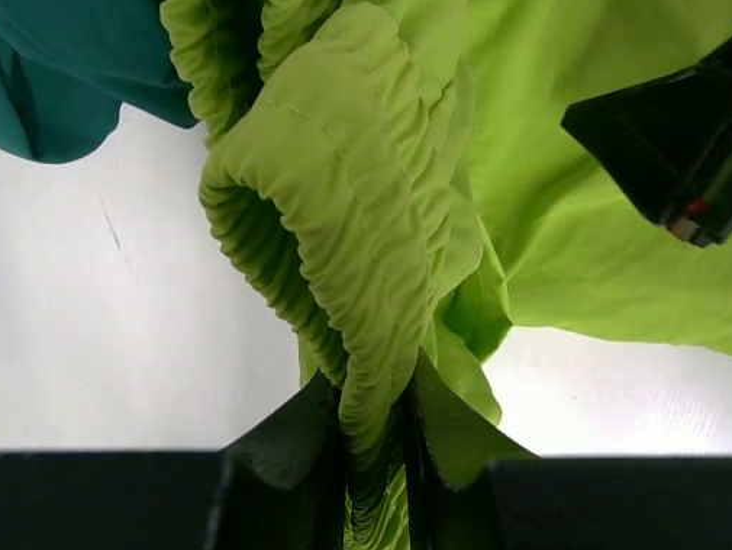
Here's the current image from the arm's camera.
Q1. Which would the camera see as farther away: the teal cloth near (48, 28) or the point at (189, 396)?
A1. point at (189, 396)

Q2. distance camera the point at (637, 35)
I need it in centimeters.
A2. 29.2

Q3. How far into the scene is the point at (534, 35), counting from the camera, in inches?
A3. 11.2

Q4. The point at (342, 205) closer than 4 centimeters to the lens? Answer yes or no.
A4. No.

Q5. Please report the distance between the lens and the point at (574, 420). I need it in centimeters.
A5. 41.9

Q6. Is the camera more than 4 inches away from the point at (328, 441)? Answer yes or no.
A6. No.

